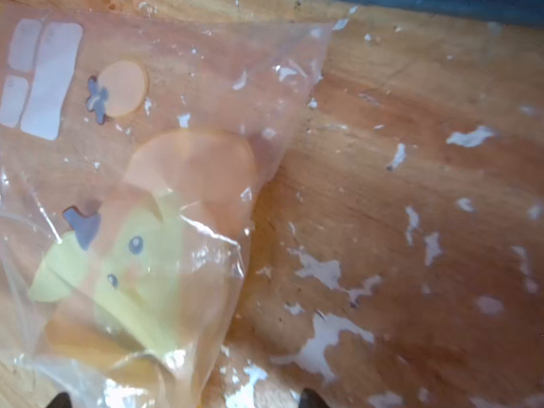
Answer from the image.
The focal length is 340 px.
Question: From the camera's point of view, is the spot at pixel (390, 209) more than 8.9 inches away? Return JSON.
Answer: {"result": false}

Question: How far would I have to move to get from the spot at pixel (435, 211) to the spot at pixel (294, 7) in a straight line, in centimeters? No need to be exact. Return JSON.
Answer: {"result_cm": 9}

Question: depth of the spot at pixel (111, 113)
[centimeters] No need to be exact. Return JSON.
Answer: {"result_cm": 15}

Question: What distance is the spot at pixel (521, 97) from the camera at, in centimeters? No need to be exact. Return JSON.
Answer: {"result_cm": 13}

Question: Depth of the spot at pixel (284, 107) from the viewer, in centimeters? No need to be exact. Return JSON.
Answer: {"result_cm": 14}

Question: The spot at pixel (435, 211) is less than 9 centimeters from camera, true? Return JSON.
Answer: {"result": false}

